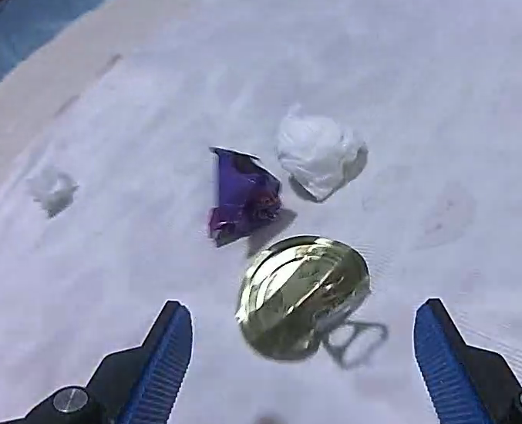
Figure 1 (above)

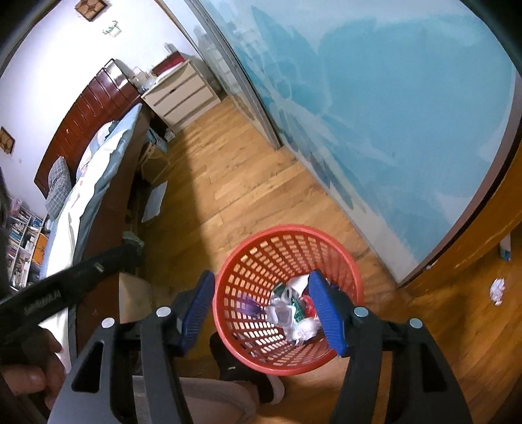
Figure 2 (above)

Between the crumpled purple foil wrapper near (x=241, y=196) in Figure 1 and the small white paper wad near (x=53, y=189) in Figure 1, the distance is 0.204 m.
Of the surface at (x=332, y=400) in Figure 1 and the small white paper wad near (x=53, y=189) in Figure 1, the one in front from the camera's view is the surface at (x=332, y=400) in Figure 1.
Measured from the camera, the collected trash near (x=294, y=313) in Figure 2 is 0.461 m away.
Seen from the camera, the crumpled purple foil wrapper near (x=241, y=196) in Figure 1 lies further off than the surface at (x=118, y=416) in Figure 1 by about 0.137 m.
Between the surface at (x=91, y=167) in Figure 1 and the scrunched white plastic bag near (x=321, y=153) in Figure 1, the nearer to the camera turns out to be the scrunched white plastic bag near (x=321, y=153) in Figure 1.
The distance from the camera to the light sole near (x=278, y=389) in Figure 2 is 0.381 m.
